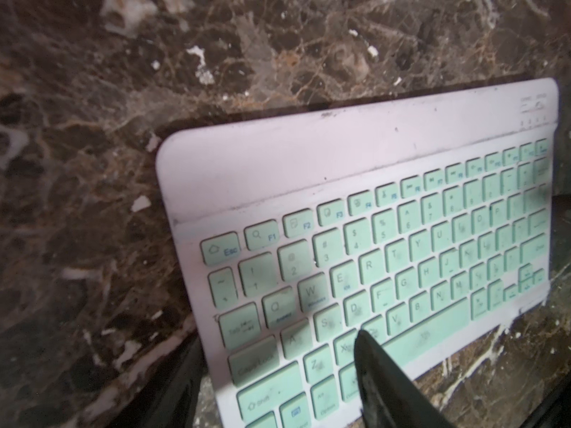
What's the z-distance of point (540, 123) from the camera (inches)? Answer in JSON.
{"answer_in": 6.1}

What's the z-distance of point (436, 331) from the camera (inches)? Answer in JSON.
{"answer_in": 5.6}

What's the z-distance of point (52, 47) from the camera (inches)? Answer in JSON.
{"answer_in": 2.7}

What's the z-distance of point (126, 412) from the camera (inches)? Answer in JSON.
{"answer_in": 2.3}

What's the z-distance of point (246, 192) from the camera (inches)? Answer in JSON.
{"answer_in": 3.5}

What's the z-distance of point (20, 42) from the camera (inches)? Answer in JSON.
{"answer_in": 2.5}

